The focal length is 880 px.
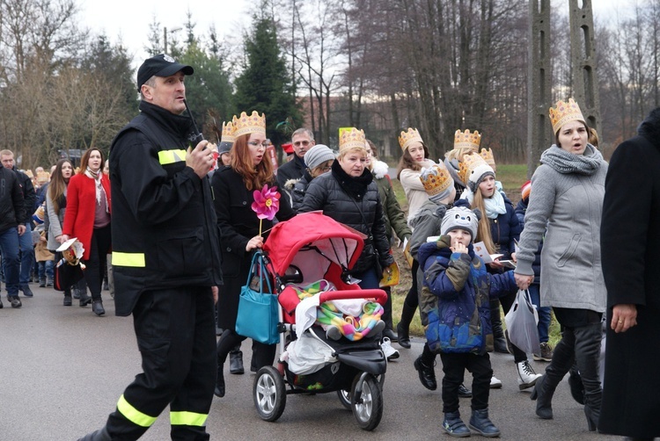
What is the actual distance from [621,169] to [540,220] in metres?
1.94

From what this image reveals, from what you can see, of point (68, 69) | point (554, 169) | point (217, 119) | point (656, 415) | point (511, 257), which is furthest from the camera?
point (68, 69)

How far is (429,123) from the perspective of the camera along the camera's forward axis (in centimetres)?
3222

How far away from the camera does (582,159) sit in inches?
239

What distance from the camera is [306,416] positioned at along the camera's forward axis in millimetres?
6727

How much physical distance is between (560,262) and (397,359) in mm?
2926

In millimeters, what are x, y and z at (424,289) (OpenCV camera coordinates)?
(675, 493, 6305)

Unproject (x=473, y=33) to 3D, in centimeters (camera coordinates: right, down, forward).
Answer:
(535, -699, 3303)

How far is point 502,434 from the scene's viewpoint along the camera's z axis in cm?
613

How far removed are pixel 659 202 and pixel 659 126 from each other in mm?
368

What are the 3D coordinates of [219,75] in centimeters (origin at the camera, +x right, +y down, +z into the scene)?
(-768, -1013, 6144)

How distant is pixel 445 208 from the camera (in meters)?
7.61

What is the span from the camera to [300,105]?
5106 cm

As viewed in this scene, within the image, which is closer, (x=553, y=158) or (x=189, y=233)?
(x=189, y=233)

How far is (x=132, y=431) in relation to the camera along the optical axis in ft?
15.4

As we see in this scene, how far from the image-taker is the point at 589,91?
1362 cm

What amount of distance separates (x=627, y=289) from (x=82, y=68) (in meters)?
44.5

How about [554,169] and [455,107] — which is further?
[455,107]

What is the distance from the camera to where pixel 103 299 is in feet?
46.8

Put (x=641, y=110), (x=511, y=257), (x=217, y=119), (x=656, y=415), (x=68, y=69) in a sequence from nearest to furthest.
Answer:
1. (x=656, y=415)
2. (x=511, y=257)
3. (x=217, y=119)
4. (x=68, y=69)
5. (x=641, y=110)

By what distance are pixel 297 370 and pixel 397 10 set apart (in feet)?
95.1

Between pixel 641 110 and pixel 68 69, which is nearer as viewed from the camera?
pixel 68 69

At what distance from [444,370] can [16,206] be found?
919 cm
